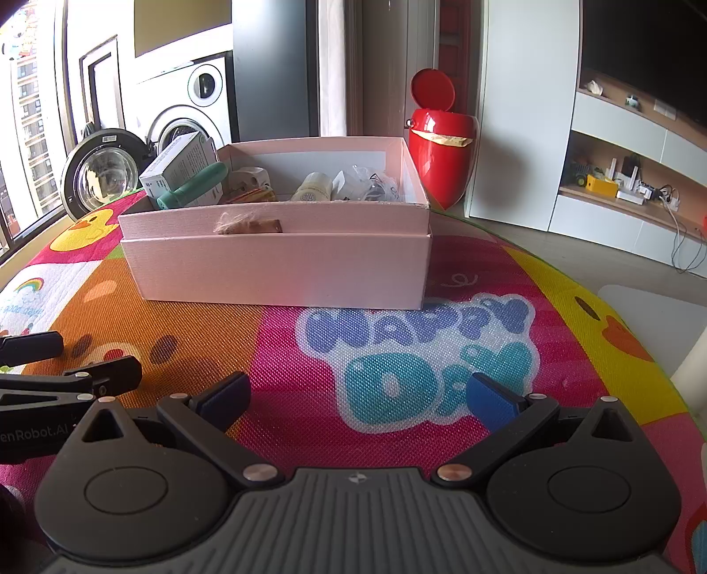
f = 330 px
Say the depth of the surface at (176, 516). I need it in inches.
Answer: 1.5 in.
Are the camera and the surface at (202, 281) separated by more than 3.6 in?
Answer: Yes.
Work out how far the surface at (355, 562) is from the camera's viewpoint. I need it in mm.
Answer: 34 mm.
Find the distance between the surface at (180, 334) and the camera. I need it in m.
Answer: 0.181 m.
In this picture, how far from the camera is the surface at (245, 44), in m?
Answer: 0.898 m.
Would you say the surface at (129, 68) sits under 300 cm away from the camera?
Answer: Yes.
